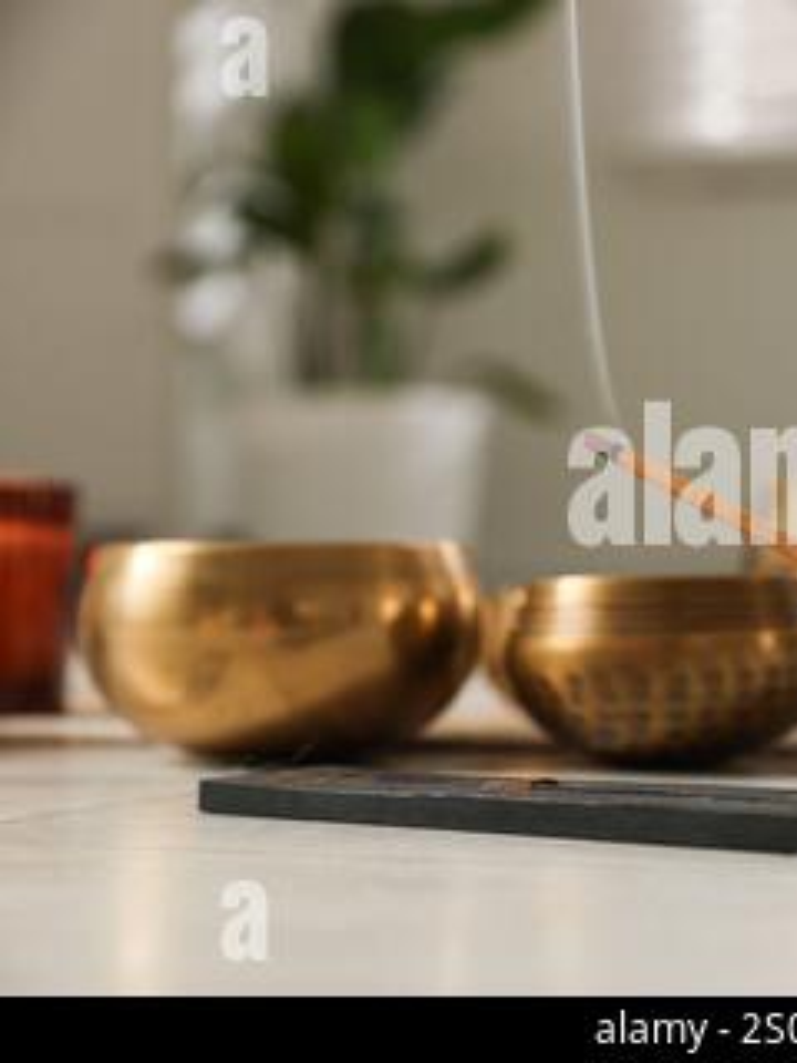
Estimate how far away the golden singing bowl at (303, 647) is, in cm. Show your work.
Opposite edges: (79, 645), (480, 647)
Actual size ≈ 10.3 cm
Size in pixels = √((480 − 79)² + (647 − 645)²) = 401 px
Focal length ≈ 3550 px
Distance = focal length × actual size ÷ size in pixels = 3550 × 10.3 ÷ 401 = 91.2 cm
